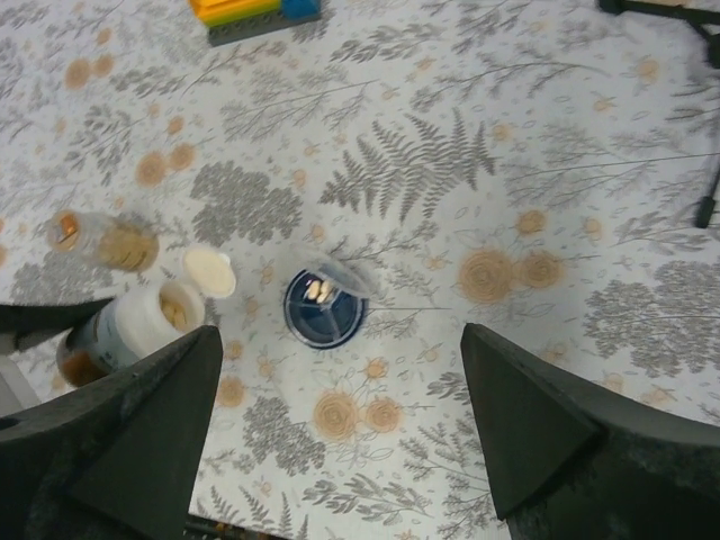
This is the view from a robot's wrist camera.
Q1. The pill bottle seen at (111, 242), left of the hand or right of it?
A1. Left

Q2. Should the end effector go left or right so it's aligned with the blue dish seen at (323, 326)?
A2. Left

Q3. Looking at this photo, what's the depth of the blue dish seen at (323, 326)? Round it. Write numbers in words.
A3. Forty-two centimetres

